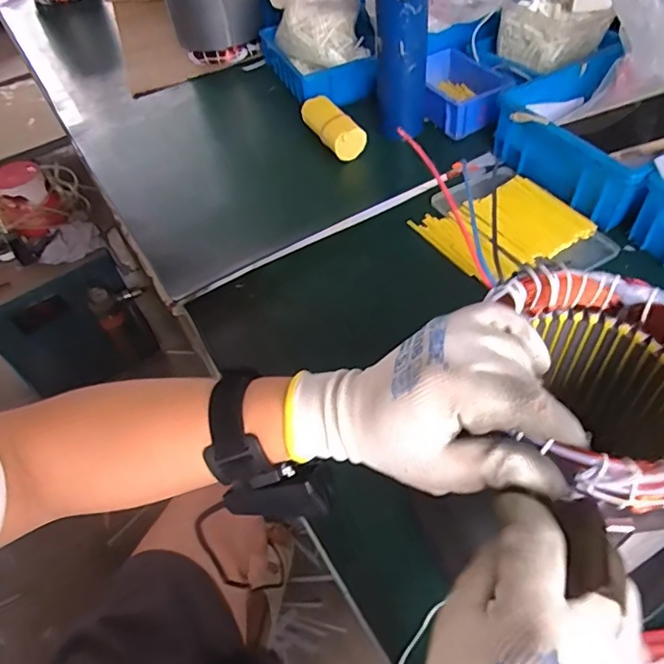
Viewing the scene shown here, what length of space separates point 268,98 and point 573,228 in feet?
1.653

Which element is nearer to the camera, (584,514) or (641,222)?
(584,514)

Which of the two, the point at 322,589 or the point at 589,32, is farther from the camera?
the point at 322,589

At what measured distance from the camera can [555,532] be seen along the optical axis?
21.3cm

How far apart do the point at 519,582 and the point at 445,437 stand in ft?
0.229

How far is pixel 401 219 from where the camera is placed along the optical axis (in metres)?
0.626

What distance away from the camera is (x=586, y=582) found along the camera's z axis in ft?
0.657

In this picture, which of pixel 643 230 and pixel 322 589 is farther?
pixel 322 589

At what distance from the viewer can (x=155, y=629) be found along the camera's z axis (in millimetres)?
543

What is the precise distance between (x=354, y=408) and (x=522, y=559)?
0.109 meters

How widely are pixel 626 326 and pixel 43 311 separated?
3.834 feet

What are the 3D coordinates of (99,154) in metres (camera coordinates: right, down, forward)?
(-0.358, -0.274, 0.797)

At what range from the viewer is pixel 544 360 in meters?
0.285

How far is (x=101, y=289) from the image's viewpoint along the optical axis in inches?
46.58

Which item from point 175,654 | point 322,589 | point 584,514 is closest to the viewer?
point 584,514

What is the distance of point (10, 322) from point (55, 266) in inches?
5.97

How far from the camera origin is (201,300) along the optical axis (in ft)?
1.841

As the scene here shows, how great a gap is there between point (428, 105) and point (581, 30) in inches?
8.45

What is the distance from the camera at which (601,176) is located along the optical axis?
0.546 meters

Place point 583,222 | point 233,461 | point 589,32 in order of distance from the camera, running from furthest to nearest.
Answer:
point 589,32, point 583,222, point 233,461

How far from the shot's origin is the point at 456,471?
250mm

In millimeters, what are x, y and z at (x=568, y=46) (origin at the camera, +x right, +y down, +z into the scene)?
(315, -381, 681)

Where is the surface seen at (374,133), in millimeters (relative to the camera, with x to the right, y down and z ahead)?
(61, -284, 737)
